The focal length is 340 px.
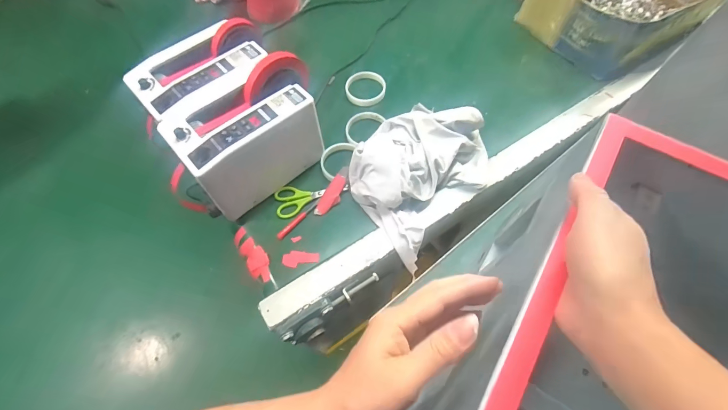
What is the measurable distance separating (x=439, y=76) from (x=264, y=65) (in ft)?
1.274

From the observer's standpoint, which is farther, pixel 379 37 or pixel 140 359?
pixel 140 359

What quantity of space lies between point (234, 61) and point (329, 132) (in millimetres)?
204

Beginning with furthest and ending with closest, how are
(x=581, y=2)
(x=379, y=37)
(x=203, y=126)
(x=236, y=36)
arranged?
(x=379, y=37), (x=581, y=2), (x=236, y=36), (x=203, y=126)

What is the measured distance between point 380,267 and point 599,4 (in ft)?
2.263

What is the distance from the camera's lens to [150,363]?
1200 millimetres

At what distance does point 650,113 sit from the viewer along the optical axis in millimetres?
456

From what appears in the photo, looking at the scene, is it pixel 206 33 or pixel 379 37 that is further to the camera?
pixel 379 37

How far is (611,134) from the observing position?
0.899 ft

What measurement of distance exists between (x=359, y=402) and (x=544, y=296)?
13.4 cm

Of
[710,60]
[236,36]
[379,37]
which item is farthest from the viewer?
[379,37]

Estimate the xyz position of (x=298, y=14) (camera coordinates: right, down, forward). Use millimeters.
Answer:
(-161, -467, 828)

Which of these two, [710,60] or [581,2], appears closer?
[710,60]

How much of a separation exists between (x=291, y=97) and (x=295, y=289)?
299 millimetres

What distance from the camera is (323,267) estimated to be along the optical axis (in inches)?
21.22

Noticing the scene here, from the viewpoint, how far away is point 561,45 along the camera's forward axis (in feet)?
2.396

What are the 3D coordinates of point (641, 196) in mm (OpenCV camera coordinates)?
(260, -8, 315)

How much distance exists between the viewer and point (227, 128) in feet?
1.631

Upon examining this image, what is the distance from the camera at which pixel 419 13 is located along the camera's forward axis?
33.16 inches

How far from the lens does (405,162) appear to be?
0.553 metres

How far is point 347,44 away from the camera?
0.887m

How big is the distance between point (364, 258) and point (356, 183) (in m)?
0.133

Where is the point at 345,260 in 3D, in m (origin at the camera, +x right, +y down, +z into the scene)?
(-0.030, 0.089, 0.540)
